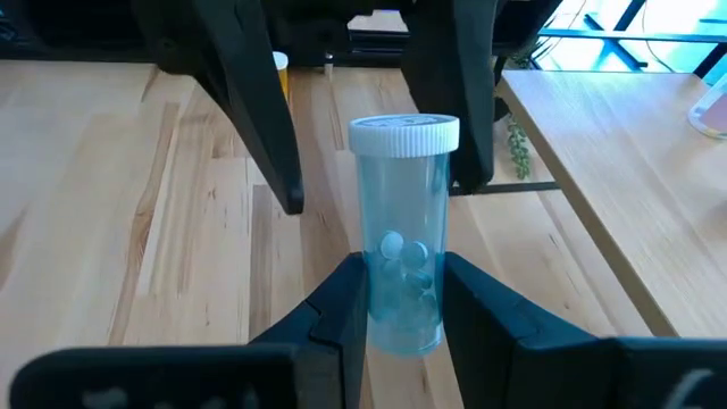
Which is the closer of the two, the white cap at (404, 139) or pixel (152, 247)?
white cap at (404, 139)
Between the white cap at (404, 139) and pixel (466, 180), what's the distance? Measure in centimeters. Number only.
4
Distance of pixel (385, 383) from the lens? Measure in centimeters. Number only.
27
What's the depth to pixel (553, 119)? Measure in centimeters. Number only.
26
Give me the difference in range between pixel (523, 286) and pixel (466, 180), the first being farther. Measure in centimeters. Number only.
23
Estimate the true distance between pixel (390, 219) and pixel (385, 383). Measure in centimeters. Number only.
22
